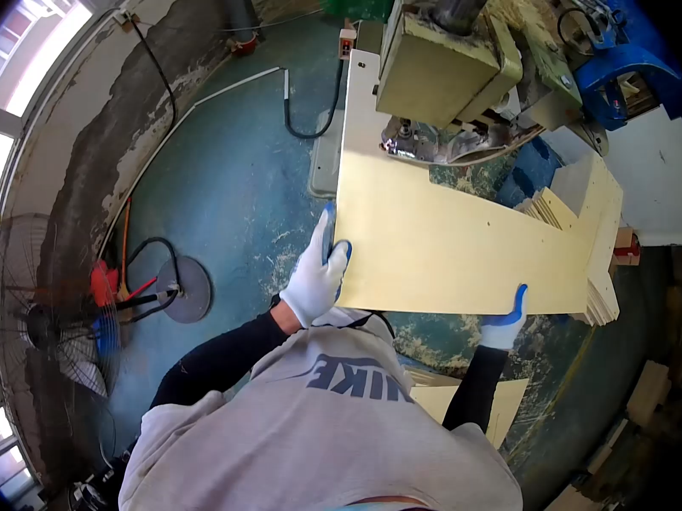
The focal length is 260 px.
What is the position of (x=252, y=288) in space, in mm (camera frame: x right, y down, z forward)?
(-494, 183, 1397)

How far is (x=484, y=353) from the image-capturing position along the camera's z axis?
0.42m

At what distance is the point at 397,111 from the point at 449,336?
4.976 ft

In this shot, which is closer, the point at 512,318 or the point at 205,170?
the point at 512,318

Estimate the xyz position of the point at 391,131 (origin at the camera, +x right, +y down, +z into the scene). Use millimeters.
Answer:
(74, -179, 344)

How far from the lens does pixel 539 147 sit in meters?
1.38

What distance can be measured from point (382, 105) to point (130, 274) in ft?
6.05

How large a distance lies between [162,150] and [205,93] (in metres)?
0.49

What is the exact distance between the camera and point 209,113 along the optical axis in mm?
1372

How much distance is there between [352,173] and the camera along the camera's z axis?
15.45 inches

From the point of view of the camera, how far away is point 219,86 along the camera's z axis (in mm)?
1361

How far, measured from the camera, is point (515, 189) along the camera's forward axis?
134.5cm

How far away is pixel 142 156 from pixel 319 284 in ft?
5.88

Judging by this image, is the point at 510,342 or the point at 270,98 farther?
the point at 270,98

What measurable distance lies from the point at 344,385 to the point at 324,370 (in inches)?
1.13

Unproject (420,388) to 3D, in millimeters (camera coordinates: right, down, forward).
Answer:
(382, 628, 1082)

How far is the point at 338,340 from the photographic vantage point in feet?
1.31

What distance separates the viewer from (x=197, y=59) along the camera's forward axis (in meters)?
1.17

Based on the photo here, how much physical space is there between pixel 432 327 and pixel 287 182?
3.973 ft

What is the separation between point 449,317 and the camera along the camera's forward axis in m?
1.48
